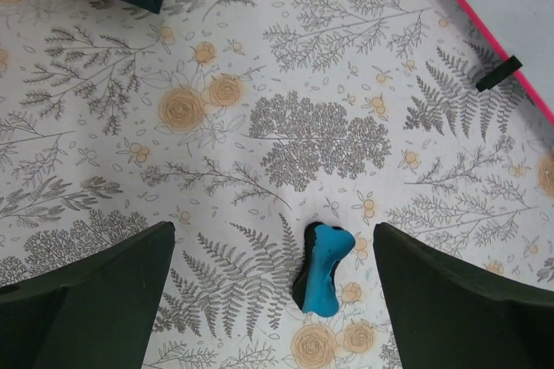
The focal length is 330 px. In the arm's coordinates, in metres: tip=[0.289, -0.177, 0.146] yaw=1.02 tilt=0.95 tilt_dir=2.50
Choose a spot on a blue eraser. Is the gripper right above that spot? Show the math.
Blue eraser: pixel (323, 267)
Going straight down, the gripper lands at: (255, 222)
Gap right in the image ≈ 0.053 m
Gap up in the image ≈ -0.037 m
Image right, in the arm's axes = (cos(yaw), sin(yaw)) = (cos(1.02), sin(1.02)) = (0.523, 0.852)
Image up, in the arm's axes = (-sin(yaw), cos(yaw)) = (-0.852, 0.523)
Move = gap right × image right + gap up × image up = 0.053 × (0.523, 0.852) + (-0.037) × (-0.852, 0.523) = (0.059, 0.026) m
Goal = tip + move = (0.289, -0.177) + (0.059, 0.026) = (0.348, -0.151) m
Distance to move = √(0.059² + 0.026²) = 0.064 m
Lined up (within 0.02 m)? 0.064 ≥ 0.02, so no
